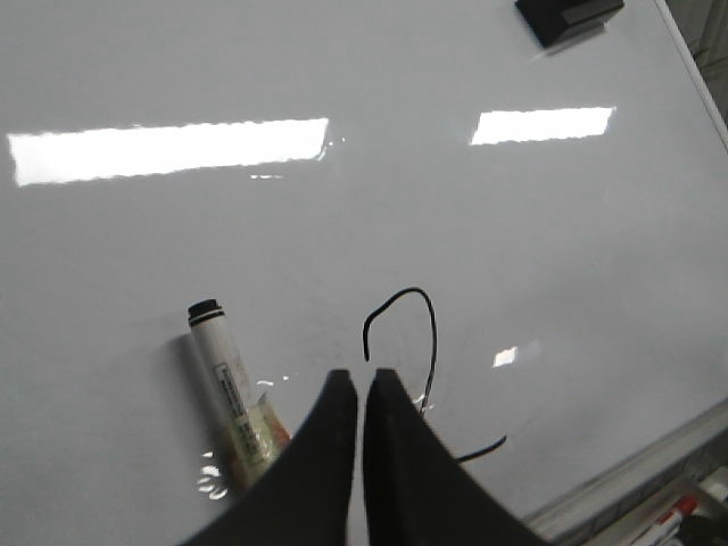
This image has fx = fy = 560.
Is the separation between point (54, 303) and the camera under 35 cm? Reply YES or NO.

YES

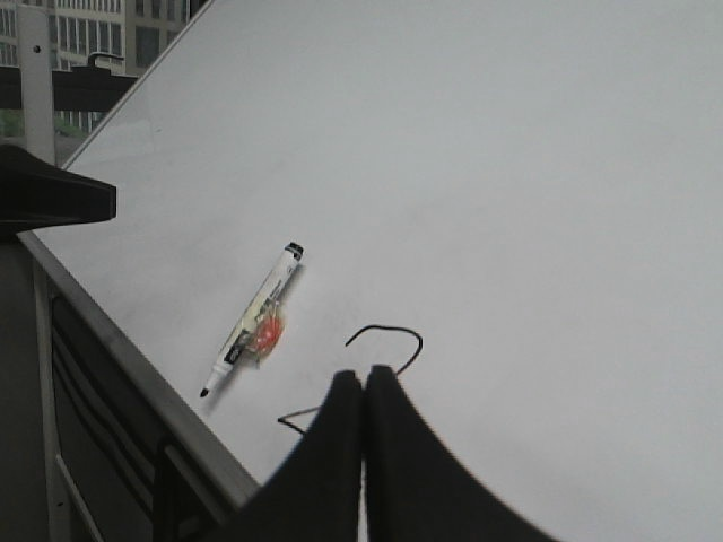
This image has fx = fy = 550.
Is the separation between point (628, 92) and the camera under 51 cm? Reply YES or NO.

YES

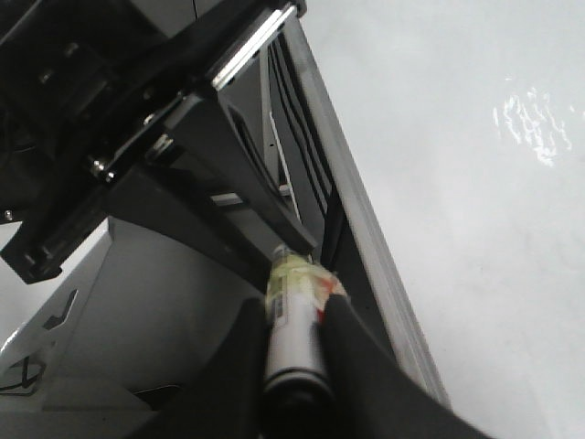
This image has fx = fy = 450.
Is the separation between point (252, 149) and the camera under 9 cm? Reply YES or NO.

NO

